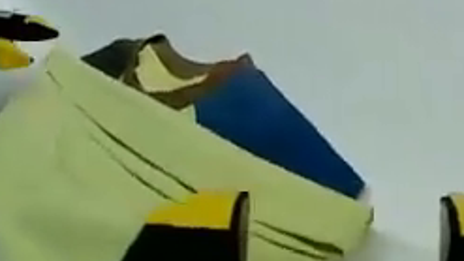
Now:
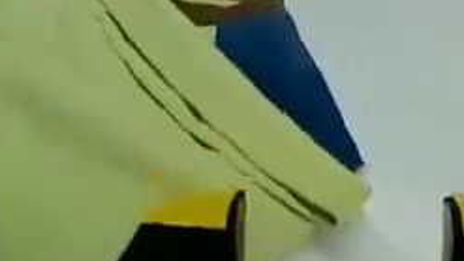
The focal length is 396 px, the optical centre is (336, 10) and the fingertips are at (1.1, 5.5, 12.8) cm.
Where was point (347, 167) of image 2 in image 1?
[346, 194]
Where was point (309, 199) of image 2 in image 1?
[312, 238]
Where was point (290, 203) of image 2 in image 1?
[295, 246]
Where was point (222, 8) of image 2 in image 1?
[196, 85]
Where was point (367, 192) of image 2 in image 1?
[370, 213]
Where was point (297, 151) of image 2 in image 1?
[293, 196]
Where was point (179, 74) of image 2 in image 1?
[171, 160]
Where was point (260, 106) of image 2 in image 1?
[249, 164]
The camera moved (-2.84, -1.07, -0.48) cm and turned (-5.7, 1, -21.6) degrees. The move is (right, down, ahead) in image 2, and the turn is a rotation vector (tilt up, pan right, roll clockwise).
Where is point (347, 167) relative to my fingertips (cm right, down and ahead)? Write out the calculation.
Match in image 1: (346, 194)
Lens distortion: noticeable, but triangulation still works here
Without the rotation = (346, 194) rotated by (5.7, -1, 21.6) degrees = (280, 139)
Parallax in x = 280 - 347 = -67 px
Pixels from centre = 280 - 336 = -56 px
Depth = (focal length * move right - pixels from centre * move ahead) / parallax = (396 * (-2.84) - (-56) * (-0.48)) / (-67) = (-1124.64 - 26.88) / (-67) = -1151.52 / (-67) = 17.2 cm
Right of the camera: about 0.5 cm
Down from the camera: about 7.2 cm
Offset = (right, down, depth) - fingertips = (0.5, 7.2, 17.2) - (1.1, 5.5, 12.8) = (-0.6, 1.7, 4.4) cm
Would closing now pinch that exact spot? no
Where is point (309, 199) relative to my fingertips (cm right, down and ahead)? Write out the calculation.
Match in image 1: (312, 238)
Lens distortion: too large to triangulate
Estimated depth: about 14.6 cm
Right of the camera: about -1.1 cm
Down from the camera: about 7.6 cm
Offset = (right, down, depth) - fingertips = (-1.1, 7.6, 14.6) - (1.1, 5.5, 12.8) = (-2.2, 2.1, 1.8) cm
Would closing now pinch that exact spot? no
